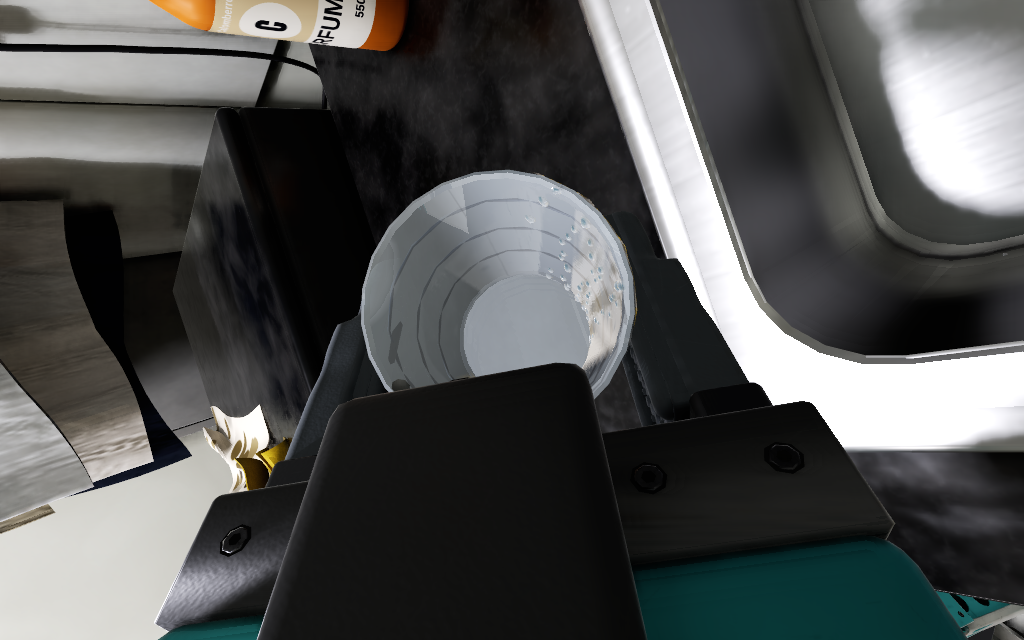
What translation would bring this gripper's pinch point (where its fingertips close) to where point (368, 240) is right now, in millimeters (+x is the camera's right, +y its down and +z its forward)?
(-151, -69, 360)

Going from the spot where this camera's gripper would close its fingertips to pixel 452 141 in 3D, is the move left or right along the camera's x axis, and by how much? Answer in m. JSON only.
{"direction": "left", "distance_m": 0.044}

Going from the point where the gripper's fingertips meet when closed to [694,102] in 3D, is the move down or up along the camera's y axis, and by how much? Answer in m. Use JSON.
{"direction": "up", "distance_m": 0.087}

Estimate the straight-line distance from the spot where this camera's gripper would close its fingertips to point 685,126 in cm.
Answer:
13.6

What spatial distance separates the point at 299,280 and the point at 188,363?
775 mm

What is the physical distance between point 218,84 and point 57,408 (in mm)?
463

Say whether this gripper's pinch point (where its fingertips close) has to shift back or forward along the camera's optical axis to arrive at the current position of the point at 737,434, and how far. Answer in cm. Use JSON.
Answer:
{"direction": "back", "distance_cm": 8.9}

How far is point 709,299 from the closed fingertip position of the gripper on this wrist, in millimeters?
133

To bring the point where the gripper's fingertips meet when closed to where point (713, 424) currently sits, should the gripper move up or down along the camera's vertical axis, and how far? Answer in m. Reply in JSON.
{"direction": "down", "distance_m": 0.030}

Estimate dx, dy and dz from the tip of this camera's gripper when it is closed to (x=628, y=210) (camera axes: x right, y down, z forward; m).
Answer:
(0.065, -0.045, 0.112)

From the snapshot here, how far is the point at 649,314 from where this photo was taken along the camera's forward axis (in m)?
0.107

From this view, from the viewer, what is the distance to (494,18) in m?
0.308

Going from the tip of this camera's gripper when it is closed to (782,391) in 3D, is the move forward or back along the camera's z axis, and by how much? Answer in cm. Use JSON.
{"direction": "forward", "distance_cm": 7.2}

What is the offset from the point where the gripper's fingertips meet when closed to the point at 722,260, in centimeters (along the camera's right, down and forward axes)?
(10.2, -1.4, 7.8)

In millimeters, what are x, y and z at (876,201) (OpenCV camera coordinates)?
(236, -77, 317)

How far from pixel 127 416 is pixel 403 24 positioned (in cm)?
63.9

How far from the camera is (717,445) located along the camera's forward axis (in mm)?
68

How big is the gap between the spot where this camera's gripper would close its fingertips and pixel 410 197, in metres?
0.301

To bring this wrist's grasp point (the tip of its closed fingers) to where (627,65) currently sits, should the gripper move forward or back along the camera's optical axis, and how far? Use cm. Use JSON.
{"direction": "forward", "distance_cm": 8.9}

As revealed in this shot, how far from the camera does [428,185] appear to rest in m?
0.405
